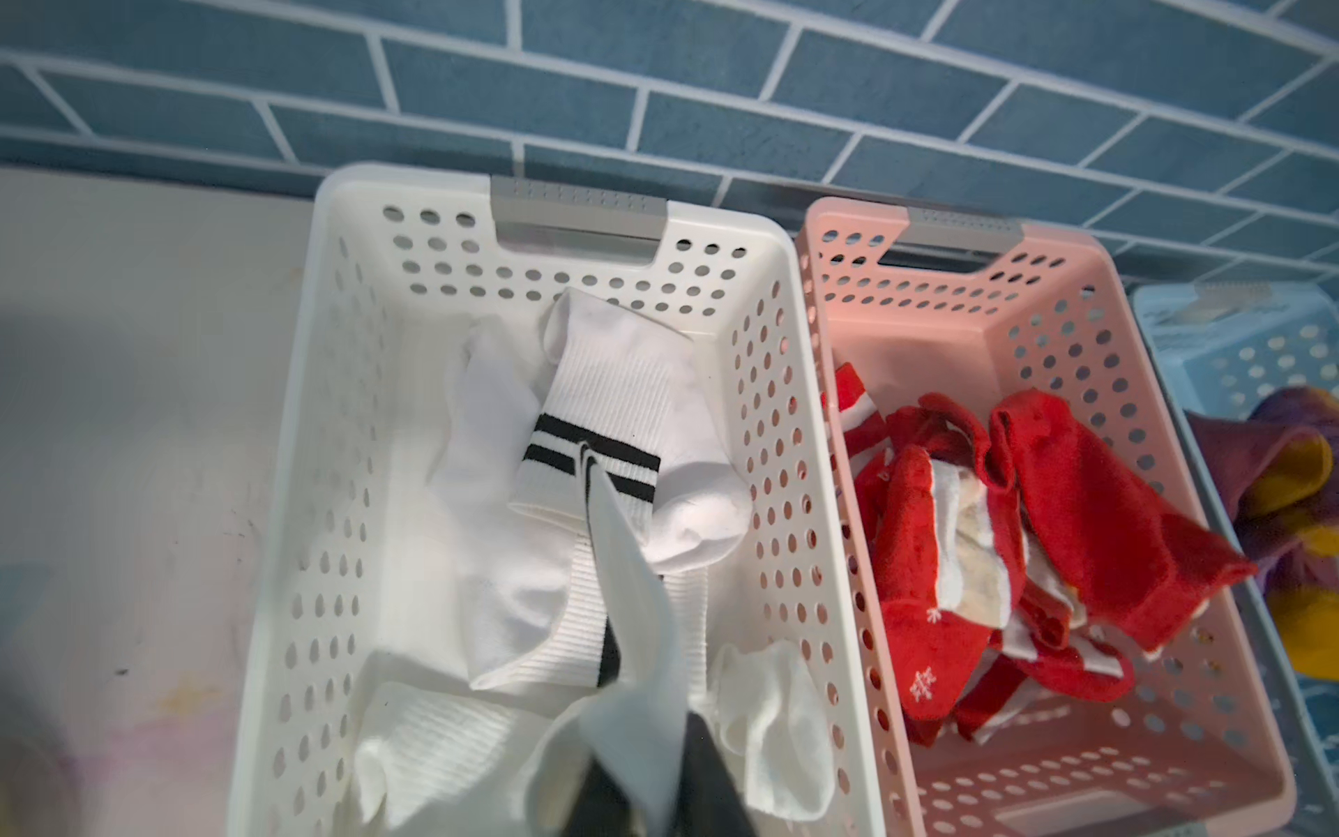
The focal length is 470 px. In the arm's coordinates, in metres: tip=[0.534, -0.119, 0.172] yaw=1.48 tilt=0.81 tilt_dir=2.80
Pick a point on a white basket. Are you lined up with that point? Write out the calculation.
White basket: at (286, 463)
Going straight down, the gripper lands at: (654, 713)
Gap right in the picture ≈ -0.110 m
Gap up in the picture ≈ 0.064 m
Picture right, in the arm's axes = (cos(yaw), sin(yaw)) = (cos(1.48), sin(1.48)) = (0.091, 0.996)
Picture up, in the arm's axes = (-sin(yaw), cos(yaw)) = (-0.996, 0.091)
Move = gap right × picture right + gap up × picture up = -0.110 × (0.091, 0.996) + 0.064 × (-0.996, 0.091) = (-0.074, -0.104) m
Target = tip + move = (0.534, -0.119) + (-0.074, -0.104) = (0.460, -0.223) m
Distance to move = √((-0.074)² + (-0.104)²) = 0.128 m
Lined up (within 0.02 m)? 0.128 ≥ 0.02, so no
